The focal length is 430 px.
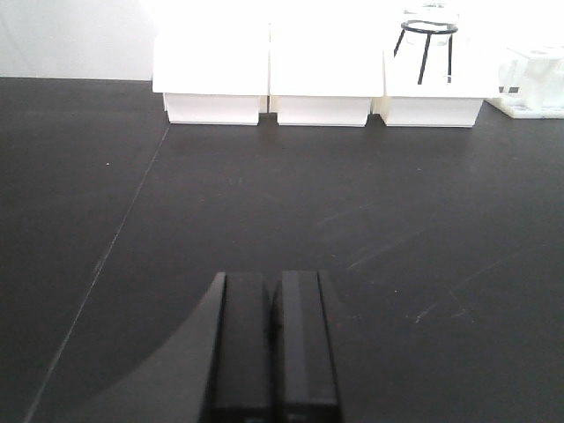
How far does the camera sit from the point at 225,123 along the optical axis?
0.621 metres

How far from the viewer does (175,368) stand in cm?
7.5

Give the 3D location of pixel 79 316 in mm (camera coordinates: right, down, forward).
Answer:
(-134, 87, 308)

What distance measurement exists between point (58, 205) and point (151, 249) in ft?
0.407

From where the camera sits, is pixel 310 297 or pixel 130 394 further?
pixel 310 297

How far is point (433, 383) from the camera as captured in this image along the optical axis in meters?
0.268

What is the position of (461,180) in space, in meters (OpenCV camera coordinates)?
(0.217, -0.014, 0.496)

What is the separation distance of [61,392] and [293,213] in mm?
243

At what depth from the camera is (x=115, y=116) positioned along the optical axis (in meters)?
0.633

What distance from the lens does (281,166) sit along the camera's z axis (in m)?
0.514

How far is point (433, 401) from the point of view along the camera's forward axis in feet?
0.842

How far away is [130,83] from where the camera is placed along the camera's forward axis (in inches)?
30.25

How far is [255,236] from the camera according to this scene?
0.394 metres

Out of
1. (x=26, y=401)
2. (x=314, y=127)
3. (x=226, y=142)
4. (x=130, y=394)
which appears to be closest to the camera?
(x=130, y=394)

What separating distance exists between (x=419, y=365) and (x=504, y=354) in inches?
2.35

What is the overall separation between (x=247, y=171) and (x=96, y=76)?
0.442 meters

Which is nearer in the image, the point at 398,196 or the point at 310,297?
the point at 310,297

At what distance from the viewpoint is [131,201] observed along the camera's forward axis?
43.9 cm

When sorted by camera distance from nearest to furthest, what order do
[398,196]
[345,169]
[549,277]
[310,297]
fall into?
1. [310,297]
2. [549,277]
3. [398,196]
4. [345,169]

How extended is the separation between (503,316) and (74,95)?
0.666 metres

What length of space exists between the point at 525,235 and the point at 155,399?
423mm

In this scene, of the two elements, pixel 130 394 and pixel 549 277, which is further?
pixel 549 277

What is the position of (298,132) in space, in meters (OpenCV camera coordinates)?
(0.039, -0.084, 0.604)
